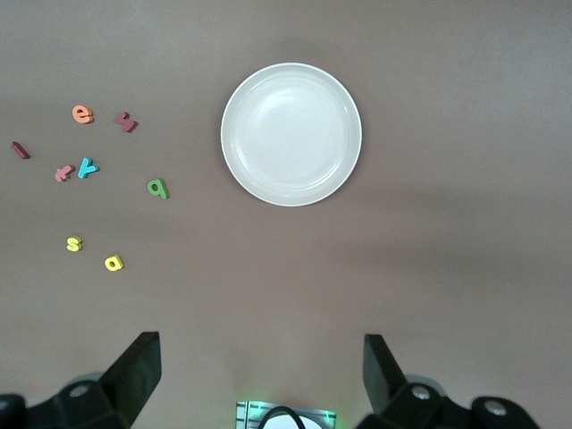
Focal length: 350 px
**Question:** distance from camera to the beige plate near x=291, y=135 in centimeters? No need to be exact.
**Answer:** 51

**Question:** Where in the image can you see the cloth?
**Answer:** Not in view

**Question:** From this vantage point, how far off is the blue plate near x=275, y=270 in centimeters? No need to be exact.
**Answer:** Not found

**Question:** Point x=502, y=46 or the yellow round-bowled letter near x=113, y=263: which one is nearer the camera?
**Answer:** point x=502, y=46

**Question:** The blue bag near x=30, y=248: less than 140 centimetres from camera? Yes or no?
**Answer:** Blue bag not found

